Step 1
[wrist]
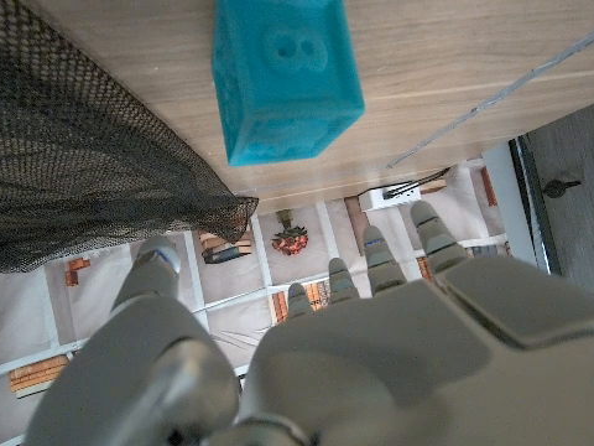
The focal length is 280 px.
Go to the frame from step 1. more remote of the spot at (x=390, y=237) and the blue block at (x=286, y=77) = the spot at (x=390, y=237)
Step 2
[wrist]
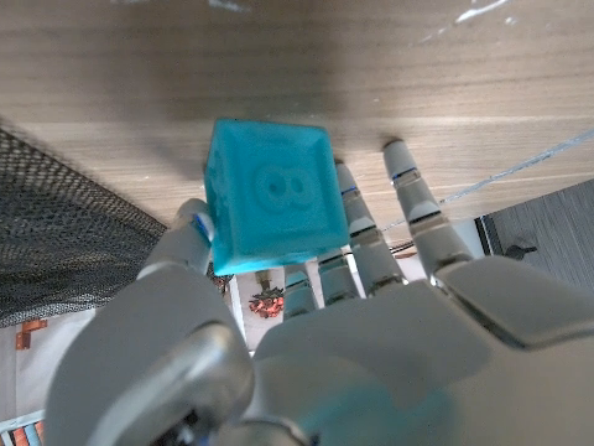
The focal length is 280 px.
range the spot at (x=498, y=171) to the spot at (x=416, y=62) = 0.213m
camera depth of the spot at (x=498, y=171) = 0.266m
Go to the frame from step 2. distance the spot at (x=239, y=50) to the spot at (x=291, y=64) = 0.018m
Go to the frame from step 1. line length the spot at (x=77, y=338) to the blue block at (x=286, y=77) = 0.784m
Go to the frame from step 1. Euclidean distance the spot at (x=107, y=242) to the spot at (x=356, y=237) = 0.563m
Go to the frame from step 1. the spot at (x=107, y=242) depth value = 0.444m
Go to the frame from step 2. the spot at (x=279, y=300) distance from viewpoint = 0.702m
